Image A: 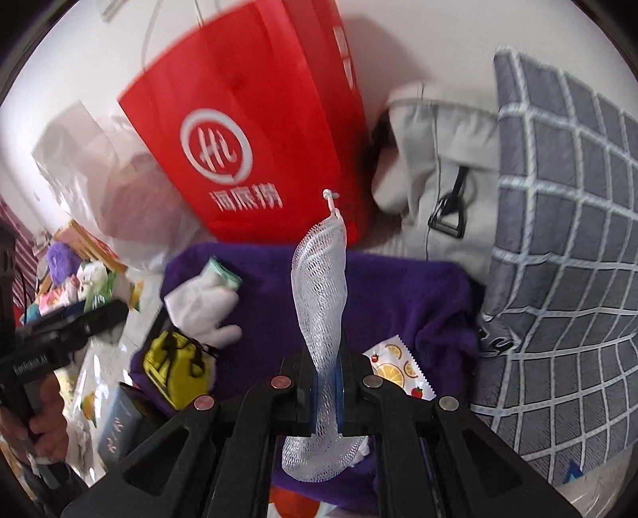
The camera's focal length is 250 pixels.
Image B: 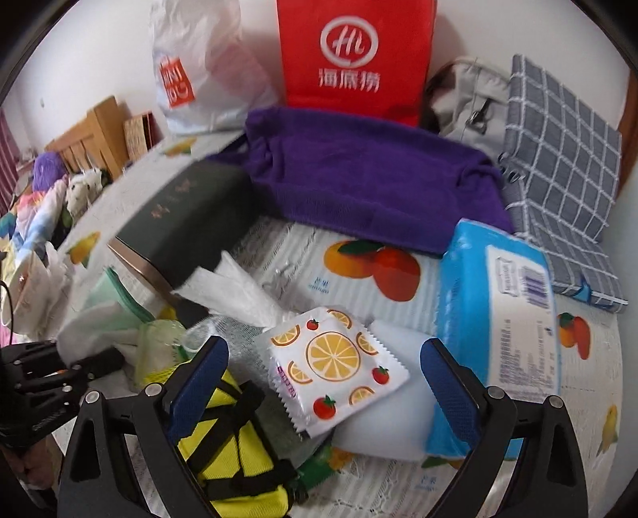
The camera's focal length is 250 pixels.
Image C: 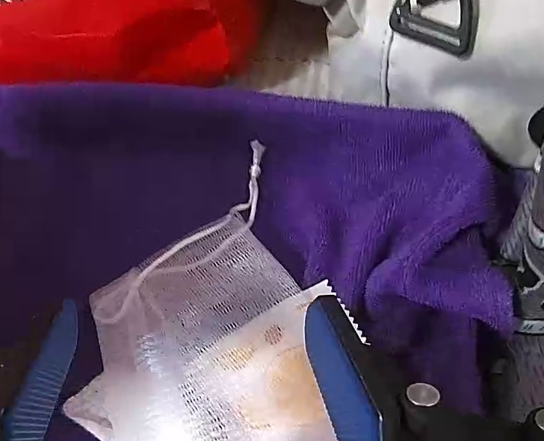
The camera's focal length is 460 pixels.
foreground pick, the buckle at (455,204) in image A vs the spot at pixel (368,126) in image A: the buckle at (455,204) in image A
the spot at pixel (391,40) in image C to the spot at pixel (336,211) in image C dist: 7.0 cm
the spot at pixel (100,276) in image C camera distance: 18.5 cm
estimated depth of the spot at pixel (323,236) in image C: 17.8 cm
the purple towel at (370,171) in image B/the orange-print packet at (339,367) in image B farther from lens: the purple towel
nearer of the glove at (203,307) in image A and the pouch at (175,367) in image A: the pouch
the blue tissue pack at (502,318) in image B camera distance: 11.3 cm
